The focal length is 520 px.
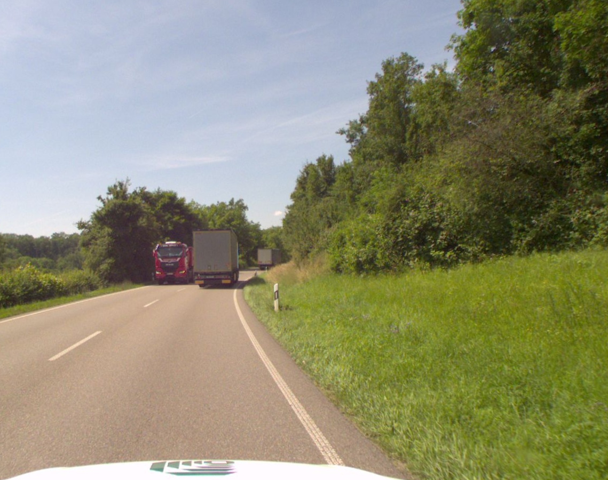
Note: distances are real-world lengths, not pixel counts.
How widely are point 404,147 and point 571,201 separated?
19.6 meters

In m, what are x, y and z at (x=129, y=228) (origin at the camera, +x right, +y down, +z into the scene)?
(-16.13, -1.08, 45.42)

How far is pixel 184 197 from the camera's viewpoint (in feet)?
240

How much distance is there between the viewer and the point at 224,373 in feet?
23.7

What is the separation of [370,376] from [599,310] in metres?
4.12

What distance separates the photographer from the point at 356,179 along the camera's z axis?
1795 inches

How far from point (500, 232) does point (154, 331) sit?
13470 mm

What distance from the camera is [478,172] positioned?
73.1 ft

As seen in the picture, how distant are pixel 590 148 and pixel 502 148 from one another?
405cm

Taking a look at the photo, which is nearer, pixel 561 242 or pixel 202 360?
pixel 202 360

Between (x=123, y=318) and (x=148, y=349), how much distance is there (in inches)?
242

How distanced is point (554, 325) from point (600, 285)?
7.93 ft

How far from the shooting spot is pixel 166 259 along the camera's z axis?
4175 centimetres

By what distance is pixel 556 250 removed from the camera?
18.8 meters

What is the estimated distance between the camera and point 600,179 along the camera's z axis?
21.3m

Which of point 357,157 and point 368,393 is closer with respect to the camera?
point 368,393

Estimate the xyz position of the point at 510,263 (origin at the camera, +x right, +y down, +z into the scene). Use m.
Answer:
(6.11, 0.78, 18.09)

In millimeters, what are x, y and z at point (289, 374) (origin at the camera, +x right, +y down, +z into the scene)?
(-265, 1867, 7325)

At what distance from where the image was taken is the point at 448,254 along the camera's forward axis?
2070 cm

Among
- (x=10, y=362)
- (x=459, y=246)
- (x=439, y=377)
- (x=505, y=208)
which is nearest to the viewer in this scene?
(x=439, y=377)

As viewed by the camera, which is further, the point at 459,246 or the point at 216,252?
the point at 216,252

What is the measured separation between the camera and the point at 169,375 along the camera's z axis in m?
6.97

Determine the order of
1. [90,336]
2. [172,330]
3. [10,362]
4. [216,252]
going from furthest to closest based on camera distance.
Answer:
[216,252] → [172,330] → [90,336] → [10,362]
